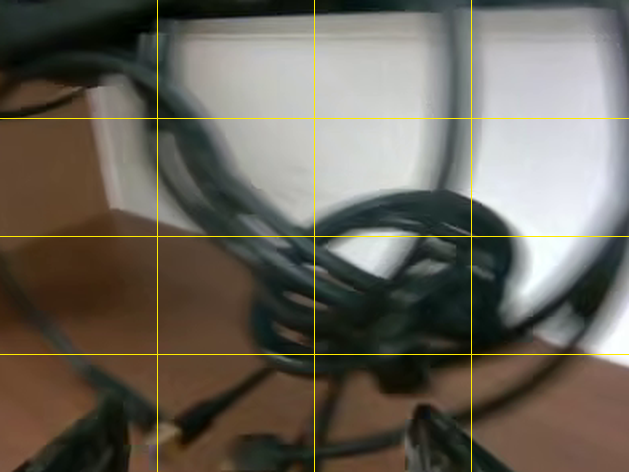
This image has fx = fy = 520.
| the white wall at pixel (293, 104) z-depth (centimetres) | 78.1 |
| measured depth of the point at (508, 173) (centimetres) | 63.8 |
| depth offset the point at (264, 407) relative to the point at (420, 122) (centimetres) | -10.1 |
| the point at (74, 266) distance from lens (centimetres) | 89.3 |
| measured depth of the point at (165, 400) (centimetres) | 58.7 |
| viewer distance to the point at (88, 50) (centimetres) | 14.9 |
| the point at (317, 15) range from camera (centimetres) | 76.3 |
